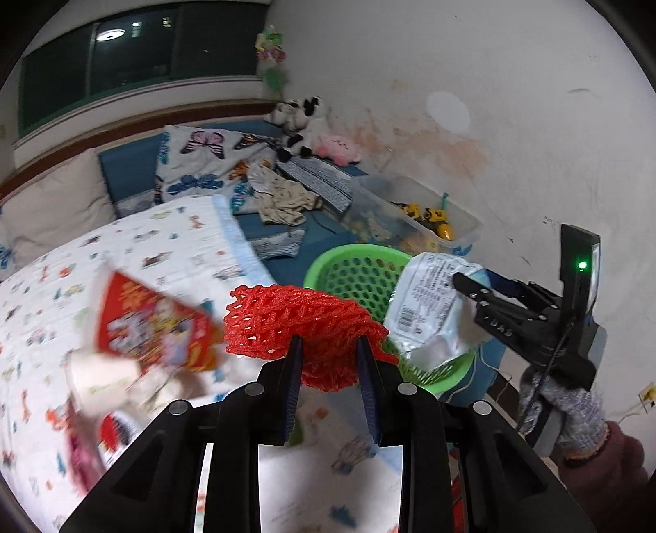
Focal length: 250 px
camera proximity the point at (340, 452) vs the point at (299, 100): The point at (340, 452)
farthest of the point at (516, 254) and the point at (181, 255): The point at (516, 254)
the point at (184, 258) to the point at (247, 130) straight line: 42 in
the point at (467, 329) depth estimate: 9 in
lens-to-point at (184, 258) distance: 14 in
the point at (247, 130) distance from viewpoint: 43 in
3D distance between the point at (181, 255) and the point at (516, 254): 38 in
